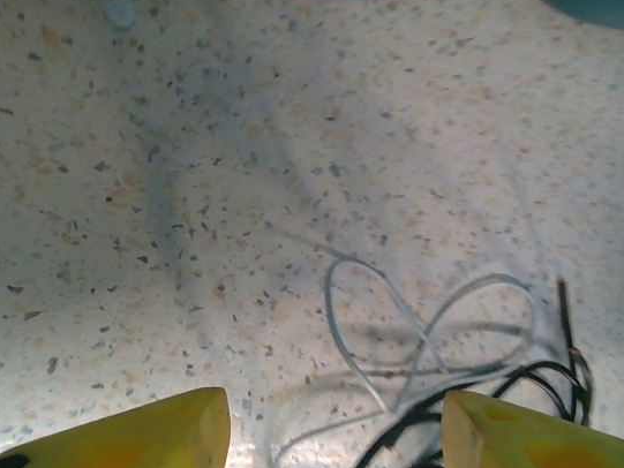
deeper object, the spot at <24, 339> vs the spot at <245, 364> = spot at <245, 364>
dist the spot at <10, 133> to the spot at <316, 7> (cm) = 9.1
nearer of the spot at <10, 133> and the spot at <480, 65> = spot at <10, 133>
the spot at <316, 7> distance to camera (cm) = 13.9
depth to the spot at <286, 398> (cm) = 14.3
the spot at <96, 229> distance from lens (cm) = 12.1
